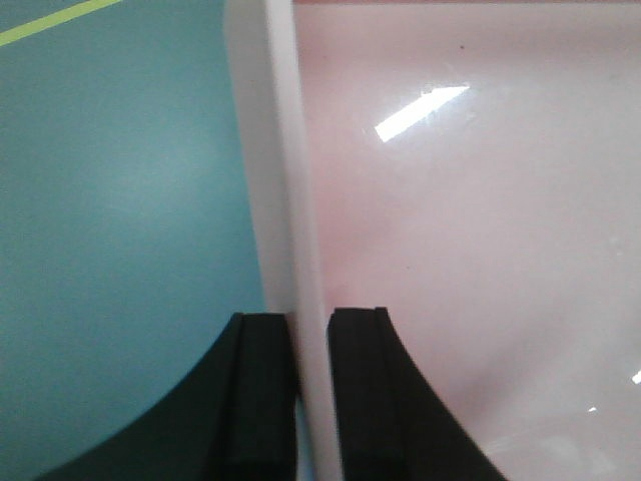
> Depth reading at the spot at pixel x=389, y=453?
a: 69 millimetres
b: 114 millimetres
a: 69 millimetres
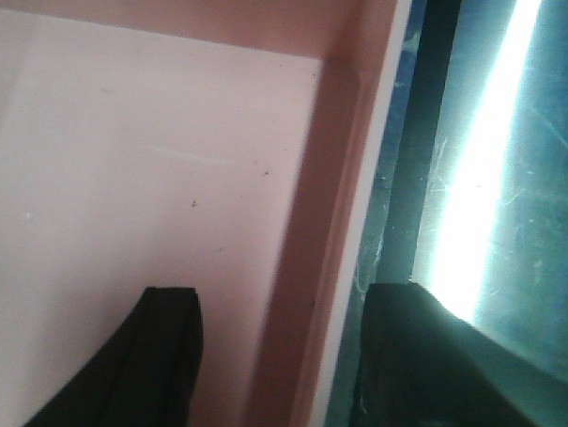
> Depth reading at the spot at pixel x=156, y=388?
a: 76 millimetres
b: 37 millimetres
a: 76 millimetres
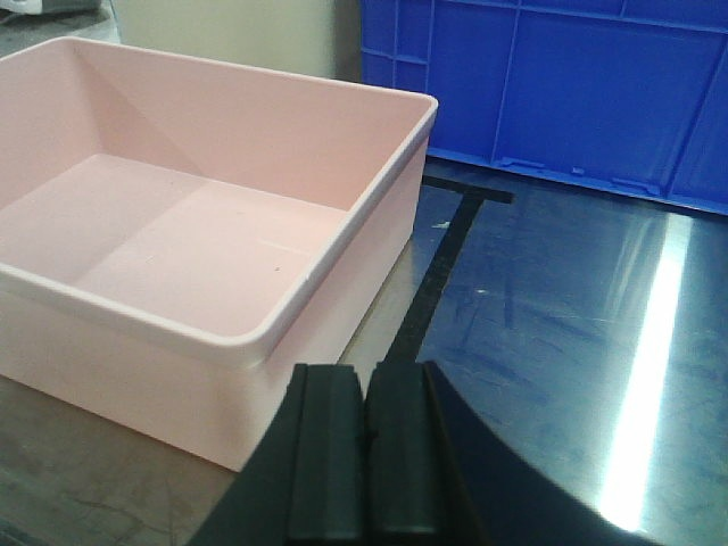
> Depth reading at the spot at pixel x=596, y=422?
a: 131 millimetres
b: 290 millimetres
c: 195 millimetres
b: 290 millimetres
